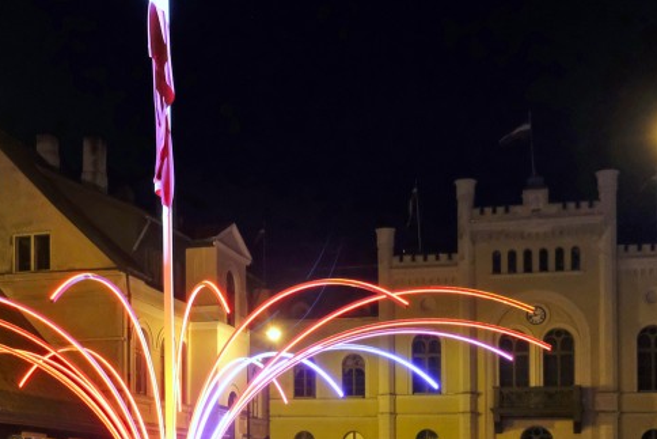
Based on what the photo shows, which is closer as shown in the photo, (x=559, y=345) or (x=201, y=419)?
(x=201, y=419)

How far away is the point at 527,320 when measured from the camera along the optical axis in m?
57.9

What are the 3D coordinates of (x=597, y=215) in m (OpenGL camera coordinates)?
(11.77, 0.15, -56.72)

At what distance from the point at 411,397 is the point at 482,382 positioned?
129 inches

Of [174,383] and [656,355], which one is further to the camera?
[656,355]

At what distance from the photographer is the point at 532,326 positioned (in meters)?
57.3

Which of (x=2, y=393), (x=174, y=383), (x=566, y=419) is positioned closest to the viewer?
(x=174, y=383)

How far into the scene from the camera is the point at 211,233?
134 ft

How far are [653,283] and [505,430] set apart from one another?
9.09 meters

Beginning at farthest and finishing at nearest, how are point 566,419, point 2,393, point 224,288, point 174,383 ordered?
point 566,419 > point 224,288 > point 2,393 > point 174,383

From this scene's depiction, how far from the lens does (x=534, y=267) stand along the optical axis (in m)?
57.6

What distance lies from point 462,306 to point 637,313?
300 inches

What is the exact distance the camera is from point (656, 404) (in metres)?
55.6

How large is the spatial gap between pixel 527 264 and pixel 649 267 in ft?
17.3

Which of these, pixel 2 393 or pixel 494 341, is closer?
pixel 2 393

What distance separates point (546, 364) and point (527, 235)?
19.1ft

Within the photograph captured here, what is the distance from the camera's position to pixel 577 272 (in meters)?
56.9

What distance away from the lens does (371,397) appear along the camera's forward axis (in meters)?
59.1

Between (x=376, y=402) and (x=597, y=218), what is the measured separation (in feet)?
42.3

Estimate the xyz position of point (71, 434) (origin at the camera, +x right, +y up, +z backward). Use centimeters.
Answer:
(-692, -577, -3402)

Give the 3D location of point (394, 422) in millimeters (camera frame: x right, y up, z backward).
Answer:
(2981, -9146, -57734)

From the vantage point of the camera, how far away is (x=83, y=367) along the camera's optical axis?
3557cm

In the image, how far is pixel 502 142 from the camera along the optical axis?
176 feet
